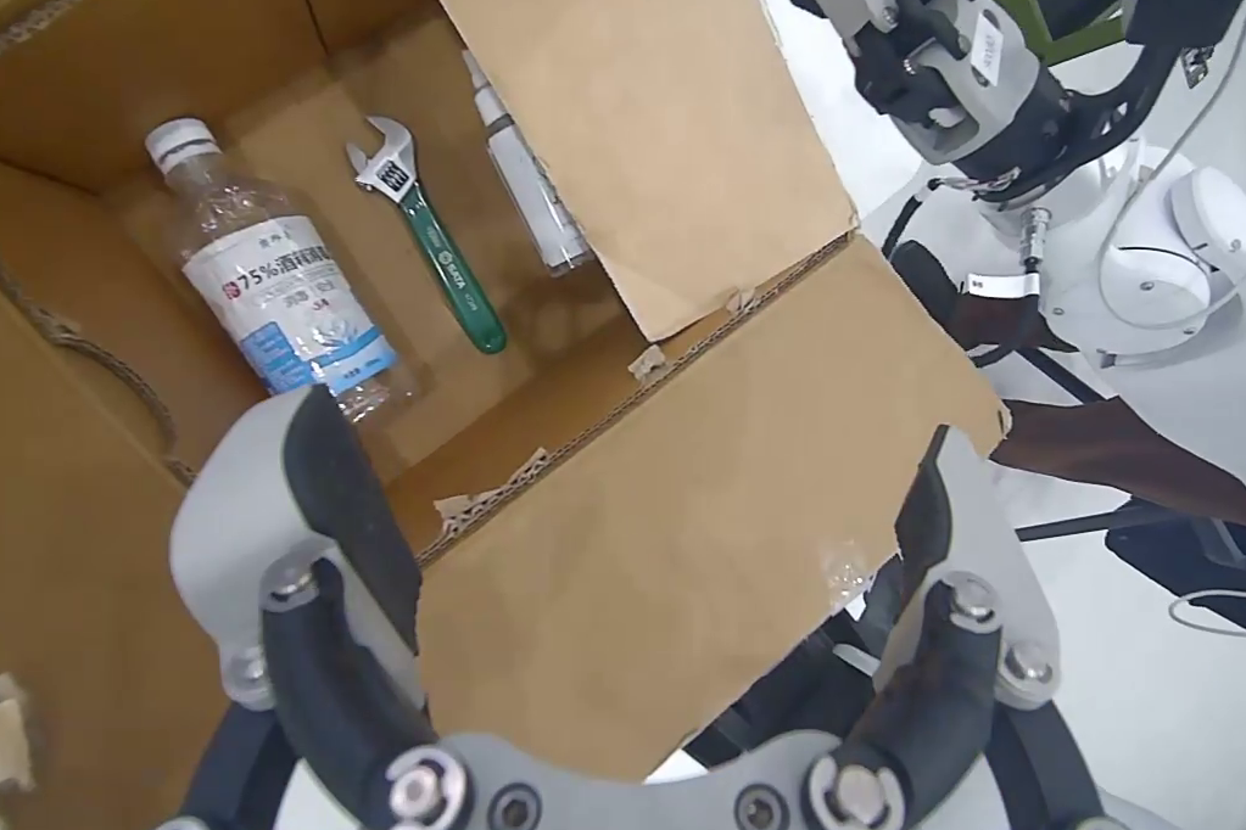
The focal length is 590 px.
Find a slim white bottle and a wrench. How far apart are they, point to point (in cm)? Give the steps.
Slim white bottle: pixel (253, 257), depth ≈ 28.4 cm
Wrench: pixel (389, 172), depth ≈ 34.1 cm
Offset across the image ≈ 7.7 cm
Depth offset = 34.1 - 28.4 = 5.7 cm
Distance = √(offset across the image² + depth offset²) = √(7.7² + 5.7²) = 9.6 cm
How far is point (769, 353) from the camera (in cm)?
26.7
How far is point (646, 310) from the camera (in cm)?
29.1
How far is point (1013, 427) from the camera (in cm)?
100.8
